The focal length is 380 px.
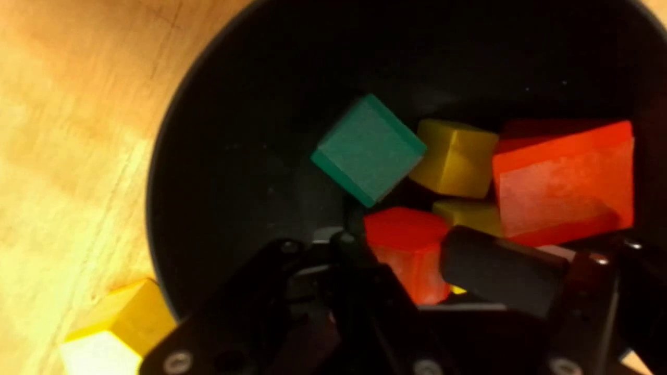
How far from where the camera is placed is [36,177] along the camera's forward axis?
0.601ft

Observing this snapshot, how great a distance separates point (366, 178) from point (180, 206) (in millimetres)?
69

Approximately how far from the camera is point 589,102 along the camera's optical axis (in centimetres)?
13.4

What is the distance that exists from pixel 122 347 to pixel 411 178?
0.148 metres

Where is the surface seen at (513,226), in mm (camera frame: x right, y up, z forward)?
(65, -13, 140)

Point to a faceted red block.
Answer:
[409,261]

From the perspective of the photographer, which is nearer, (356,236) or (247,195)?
(356,236)

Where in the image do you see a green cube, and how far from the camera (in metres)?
(369, 151), 0.149 metres

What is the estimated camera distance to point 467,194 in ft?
0.523

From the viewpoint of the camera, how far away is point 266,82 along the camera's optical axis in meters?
0.134

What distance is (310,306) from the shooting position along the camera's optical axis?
0.395 feet

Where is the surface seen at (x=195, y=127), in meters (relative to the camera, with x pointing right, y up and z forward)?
(-0.045, 0.020, 0.124)

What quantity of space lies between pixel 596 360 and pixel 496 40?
0.104 m

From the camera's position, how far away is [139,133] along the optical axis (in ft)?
0.573

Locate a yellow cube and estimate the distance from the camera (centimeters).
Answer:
(455, 159), 15.2 centimeters

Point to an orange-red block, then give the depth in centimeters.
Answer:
[565, 188], 13.4 centimeters

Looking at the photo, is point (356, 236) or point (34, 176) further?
point (34, 176)

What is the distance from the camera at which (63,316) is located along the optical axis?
0.699 feet

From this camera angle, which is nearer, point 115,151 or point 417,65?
point 417,65

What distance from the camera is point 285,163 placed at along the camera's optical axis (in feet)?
0.550
